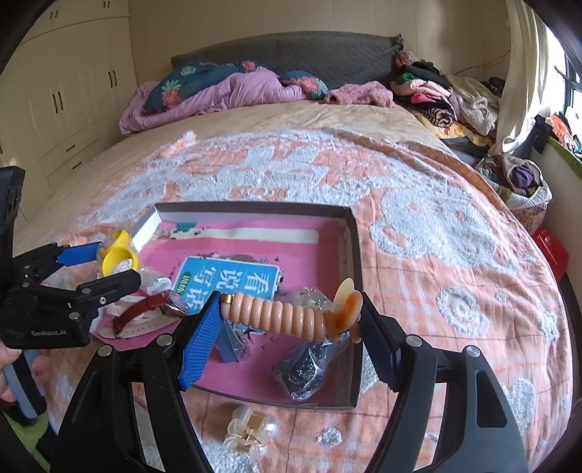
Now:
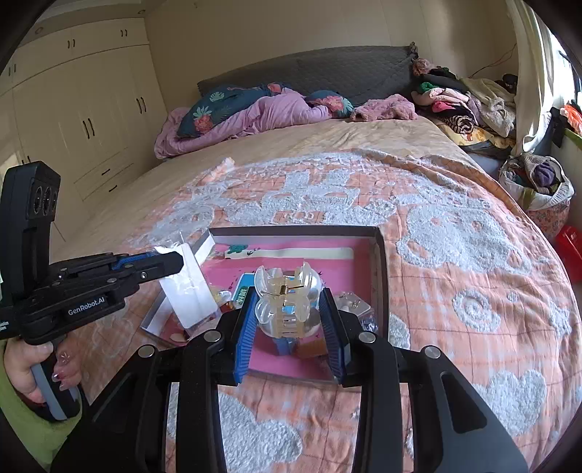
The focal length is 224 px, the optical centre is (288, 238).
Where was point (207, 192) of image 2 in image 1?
[163, 166]
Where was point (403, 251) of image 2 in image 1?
[378, 238]
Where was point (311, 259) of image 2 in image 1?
[268, 242]
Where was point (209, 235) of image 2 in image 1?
[155, 211]
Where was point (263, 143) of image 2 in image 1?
[229, 119]
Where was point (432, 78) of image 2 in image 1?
[414, 70]
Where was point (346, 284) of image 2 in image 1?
[308, 274]
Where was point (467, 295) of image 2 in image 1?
[453, 293]
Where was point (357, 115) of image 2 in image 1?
[332, 97]
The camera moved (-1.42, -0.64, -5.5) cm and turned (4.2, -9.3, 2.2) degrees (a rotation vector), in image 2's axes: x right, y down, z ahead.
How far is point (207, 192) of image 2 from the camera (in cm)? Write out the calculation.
Match in image 1: (163, 166)
Lens distortion: too large to triangulate
Depth by eye ~ 64.3 cm
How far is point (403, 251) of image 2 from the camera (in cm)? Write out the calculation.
Match in image 1: (378, 238)
Lens distortion: too large to triangulate
Depth by eye ~ 30.7 cm
